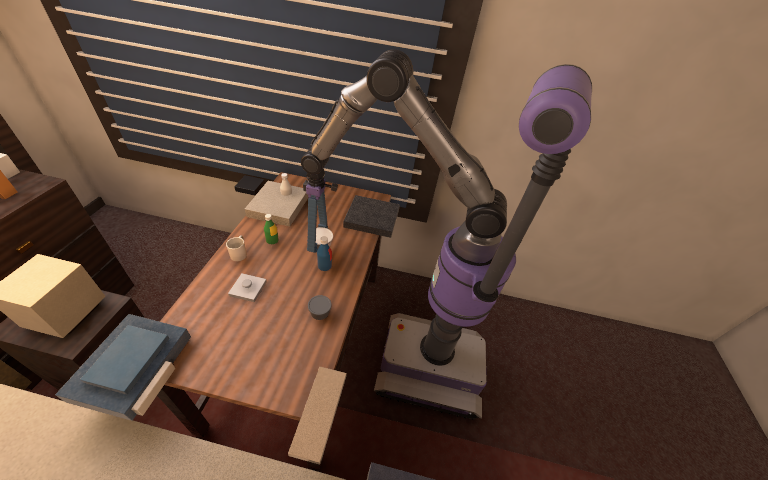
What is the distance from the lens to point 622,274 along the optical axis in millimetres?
2195

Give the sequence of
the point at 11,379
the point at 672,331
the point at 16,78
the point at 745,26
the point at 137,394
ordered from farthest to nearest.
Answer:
the point at 672,331
the point at 16,78
the point at 11,379
the point at 745,26
the point at 137,394

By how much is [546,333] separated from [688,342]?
3.453 feet

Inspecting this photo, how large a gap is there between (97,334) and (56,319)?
15.8 centimetres

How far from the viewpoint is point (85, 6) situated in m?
1.69

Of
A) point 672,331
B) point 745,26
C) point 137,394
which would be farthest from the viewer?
point 672,331

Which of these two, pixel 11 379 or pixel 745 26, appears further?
pixel 11 379

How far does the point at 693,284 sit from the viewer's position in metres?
2.13

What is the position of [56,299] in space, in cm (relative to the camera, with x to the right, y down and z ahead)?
(-128.3, 23.3, 132.3)

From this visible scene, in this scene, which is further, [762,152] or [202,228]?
[202,228]

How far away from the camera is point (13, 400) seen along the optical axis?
1138mm

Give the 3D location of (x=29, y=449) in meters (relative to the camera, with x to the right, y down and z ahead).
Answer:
(-1.099, 0.649, 1.047)

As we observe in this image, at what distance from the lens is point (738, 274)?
79.48 inches

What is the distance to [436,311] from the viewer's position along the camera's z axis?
1502mm

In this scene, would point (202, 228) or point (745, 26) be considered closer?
point (745, 26)

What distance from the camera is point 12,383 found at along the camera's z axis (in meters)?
1.53

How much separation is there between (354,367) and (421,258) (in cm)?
89.4

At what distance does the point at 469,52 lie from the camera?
4.932 ft

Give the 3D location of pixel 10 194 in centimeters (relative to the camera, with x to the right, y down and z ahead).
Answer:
(-172.2, -21.0, 155.7)

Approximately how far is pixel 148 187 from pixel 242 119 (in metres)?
1.18

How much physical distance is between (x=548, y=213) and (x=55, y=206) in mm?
2618

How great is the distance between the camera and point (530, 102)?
68.3 centimetres

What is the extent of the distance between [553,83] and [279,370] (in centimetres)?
118.6
